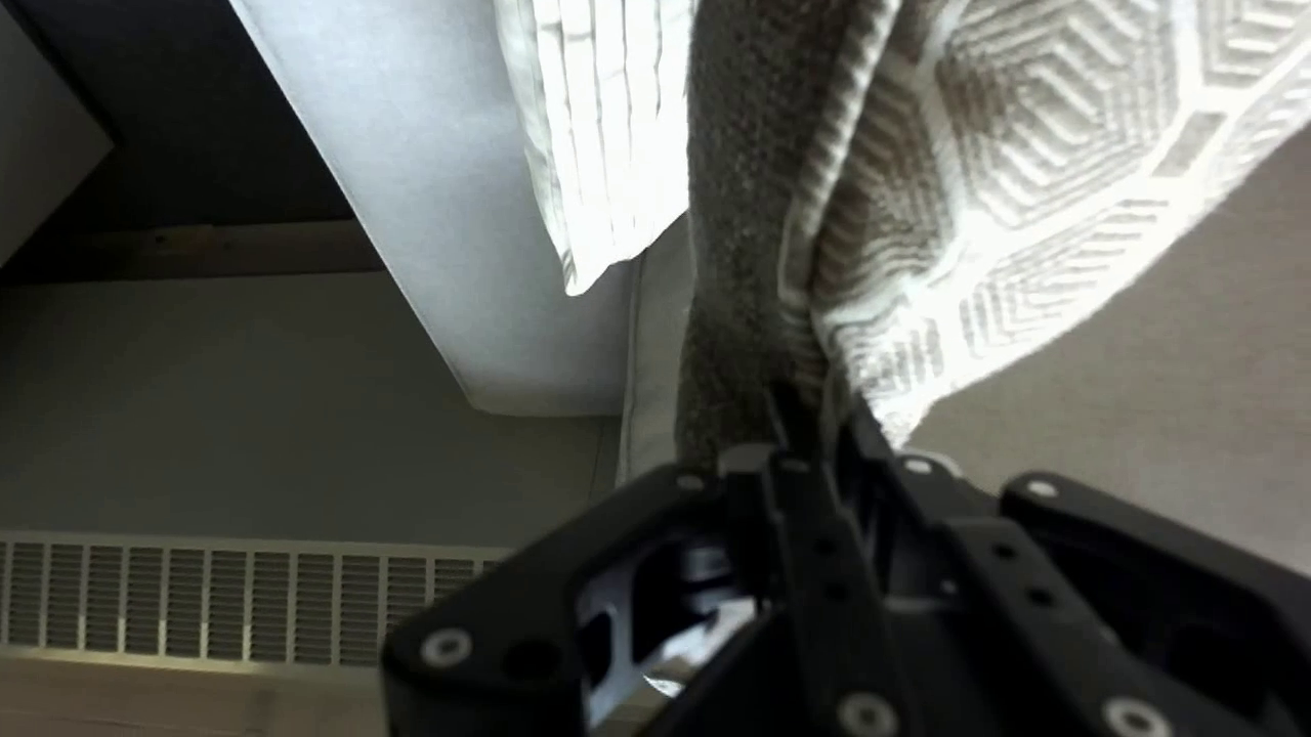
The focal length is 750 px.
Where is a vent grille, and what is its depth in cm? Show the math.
Location: (170, 602)
Opposite edges: (249, 662), (254, 541)
Span in the image = sqrt((254 - 249)**2 + (662 - 541)**2) = 121 px
Real span ~ 13.6 cm
Depth = focal length * real span / span in the image = 750 * 13.6 / 121 = 84.3 cm
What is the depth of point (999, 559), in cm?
9.6
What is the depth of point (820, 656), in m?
0.08
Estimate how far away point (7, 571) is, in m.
0.90
